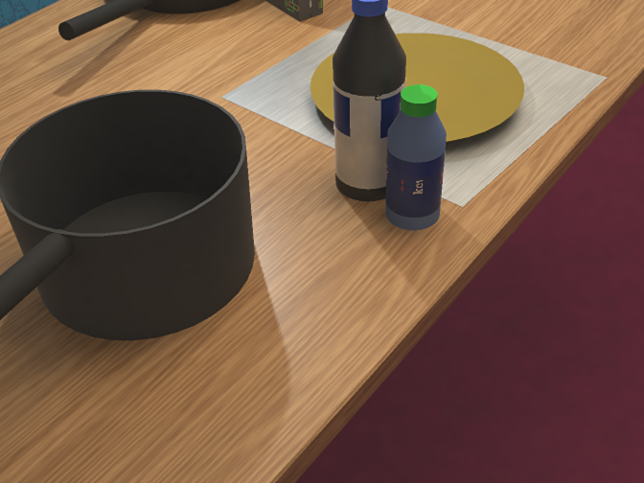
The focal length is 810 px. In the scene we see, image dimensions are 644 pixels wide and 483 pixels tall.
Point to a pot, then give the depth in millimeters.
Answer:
(110, 190), 776 millimeters

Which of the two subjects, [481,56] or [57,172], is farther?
[481,56]

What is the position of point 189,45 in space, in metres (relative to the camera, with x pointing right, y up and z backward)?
(-0.168, 0.248, -1.023)

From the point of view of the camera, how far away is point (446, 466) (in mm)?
1473

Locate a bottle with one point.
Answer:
(415, 161)

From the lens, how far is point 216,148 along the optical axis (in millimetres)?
731

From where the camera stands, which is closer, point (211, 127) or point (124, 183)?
point (211, 127)

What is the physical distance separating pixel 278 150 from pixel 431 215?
0.631 feet

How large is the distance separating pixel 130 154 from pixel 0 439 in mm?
293

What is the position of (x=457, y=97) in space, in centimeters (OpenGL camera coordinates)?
(14.9, 15.9, -90.0)

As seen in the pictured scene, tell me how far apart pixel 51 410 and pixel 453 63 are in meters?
0.60

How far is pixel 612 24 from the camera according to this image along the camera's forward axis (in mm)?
1022

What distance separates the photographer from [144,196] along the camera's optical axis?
786 millimetres

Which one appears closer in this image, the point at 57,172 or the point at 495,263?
the point at 57,172

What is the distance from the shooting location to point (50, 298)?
65.2cm

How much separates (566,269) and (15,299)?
1515mm

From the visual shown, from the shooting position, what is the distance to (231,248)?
0.65m

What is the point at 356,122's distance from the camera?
28.29 inches

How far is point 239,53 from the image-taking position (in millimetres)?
1003
